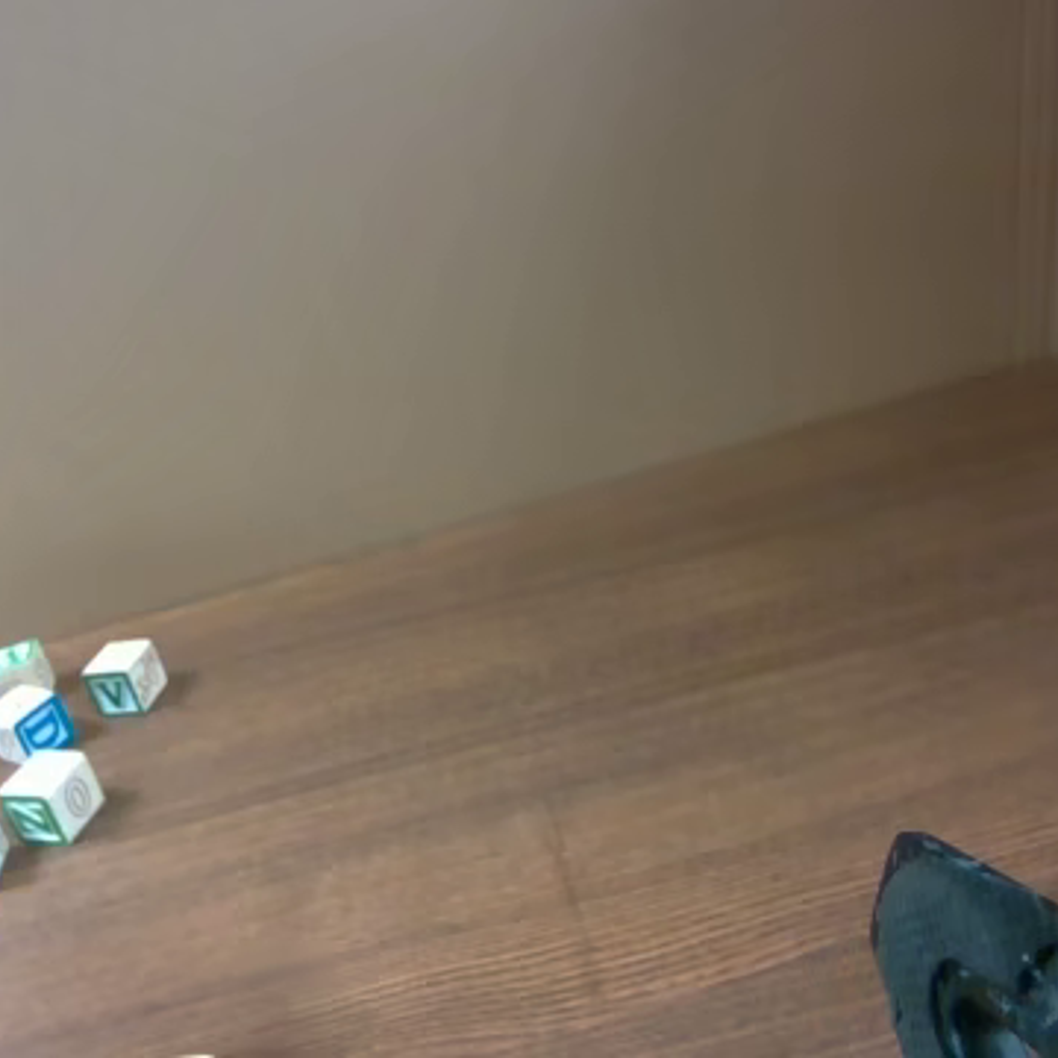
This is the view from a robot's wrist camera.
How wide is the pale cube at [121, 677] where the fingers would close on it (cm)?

4.2 centimeters

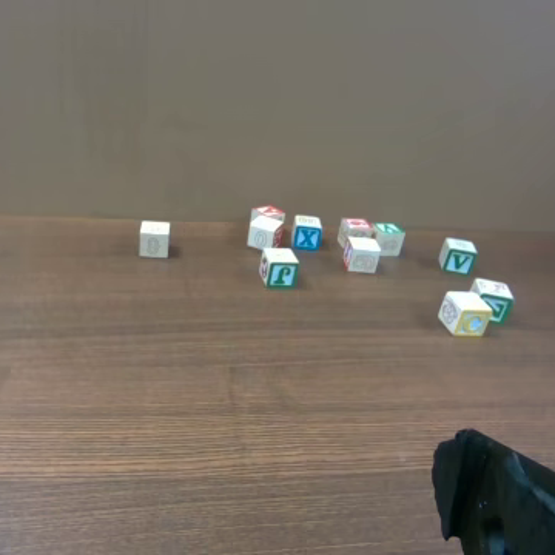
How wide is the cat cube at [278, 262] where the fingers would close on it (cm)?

3.8 centimeters

